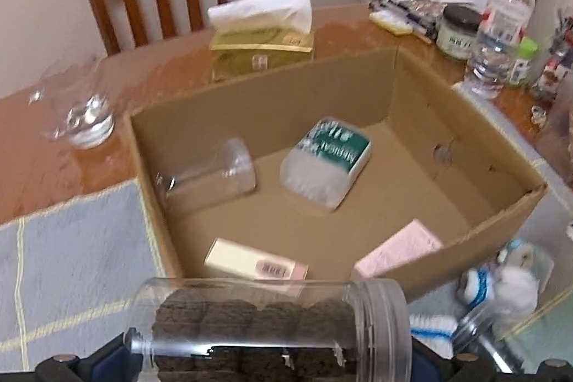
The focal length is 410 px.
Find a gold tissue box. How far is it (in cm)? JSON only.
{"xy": [261, 37], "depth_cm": 48.2}
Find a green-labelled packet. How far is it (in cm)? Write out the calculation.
Position in the image: (330, 154)
Edge pixels: (297, 143), (355, 180)
Span in the image = √((355 − 297)² + (180 − 143)²) = 69 px
Actual span ≈ 6.6 cm
Depth = focal length × actual span / span in the image = 410 × 6.6 / 69 = 39.2 cm
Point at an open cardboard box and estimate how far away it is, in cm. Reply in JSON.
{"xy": [482, 231], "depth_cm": 25.3}
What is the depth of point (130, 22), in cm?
94.4
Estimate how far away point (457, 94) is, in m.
0.34
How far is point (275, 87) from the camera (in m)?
0.37
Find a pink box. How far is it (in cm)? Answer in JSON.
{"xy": [399, 247], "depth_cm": 33.3}
